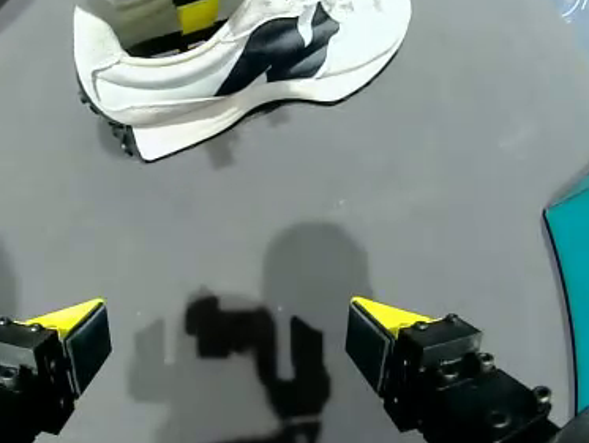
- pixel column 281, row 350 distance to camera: 0.216 m.
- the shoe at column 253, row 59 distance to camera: 0.187 m.
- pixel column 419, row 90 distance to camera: 0.278 m.
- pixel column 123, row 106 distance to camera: 0.176 m.
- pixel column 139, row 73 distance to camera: 0.161 m.
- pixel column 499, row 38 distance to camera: 0.315 m.
